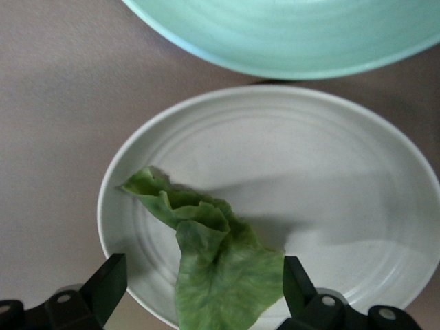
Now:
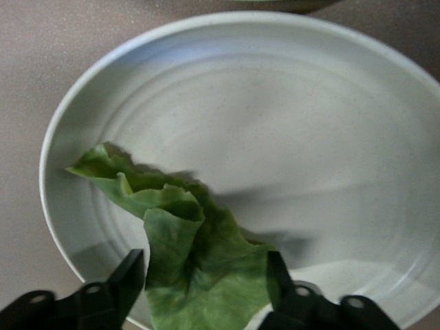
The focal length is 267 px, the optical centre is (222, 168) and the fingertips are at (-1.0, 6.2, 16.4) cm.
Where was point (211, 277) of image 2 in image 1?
[230, 278]
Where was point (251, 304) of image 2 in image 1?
[260, 303]
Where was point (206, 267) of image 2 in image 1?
[226, 270]
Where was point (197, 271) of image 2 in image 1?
[219, 273]
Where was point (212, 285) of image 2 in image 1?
[229, 285]
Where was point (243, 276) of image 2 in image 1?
[255, 278]
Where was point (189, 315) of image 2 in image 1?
[209, 311]
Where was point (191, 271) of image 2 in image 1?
[213, 272]
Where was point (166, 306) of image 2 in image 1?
[192, 303]
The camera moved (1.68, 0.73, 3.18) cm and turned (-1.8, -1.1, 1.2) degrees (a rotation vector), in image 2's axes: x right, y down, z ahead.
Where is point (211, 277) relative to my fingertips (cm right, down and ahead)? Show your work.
Same point in image 1: (230, 278)
Lens distortion: small
With the camera's turn undone = (230, 278) rotated by (1.8, 1.1, -1.2) degrees = (237, 268)
Shift in x = 237 - 211 = 26 px
Pixels from centre = 237 - 222 = 15 px
Depth = (focal length × move right - pixels from centre × move ahead) / shift = (267 × 1.68 - 15 × 3.18) / 26 = (448.56 - 47.7) / 26 = 400.86 / 26 = 15.4 cm
Right of the camera = (x - centre x) × depth / focal length = (211 - 222) × 15.4 / 267 = -0.6 cm
Down from the camera = (y - centre y) × depth / focal length = (277 - 168) × 15.4 / 267 = 6.3 cm
From the fingertips = (right, down, depth) - fingertips = (-0.6, 6.3, 15.4) - (-1.0, 6.2, 16.4) = (0.4, 0.1, -1.0) cm
Between the fingers? yes
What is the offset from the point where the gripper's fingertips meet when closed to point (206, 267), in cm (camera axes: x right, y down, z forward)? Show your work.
Same point in image 1: (226, 270)
Lens distortion: small
With the camera's turn undone = (226, 270) rotated by (1.8, 1.1, -1.2) degrees = (233, 260)
Shift in x = 233 - 206 = 27 px
Pixels from centre = 233 - 222 = 11 px
Depth = (focal length × move right - pixels from centre × move ahead) / shift = (267 × 1.68 - 11 × 3.18) / 27 = (448.56 - 34.98) / 27 = 413.58 / 27 = 15.3 cm
Right of the camera = (x - centre x) × depth / focal length = (206 - 222) × 15.3 / 267 = -0.9 cm
Down from the camera = (y - centre y) × depth / focal length = (267 - 168) × 15.3 / 267 = 5.7 cm
From the fingertips = (right, down, depth) - fingertips = (-0.9, 5.7, 15.3) - (-1.0, 6.2, 16.4) = (0.1, -0.5, -1.1) cm
Between the fingers? yes
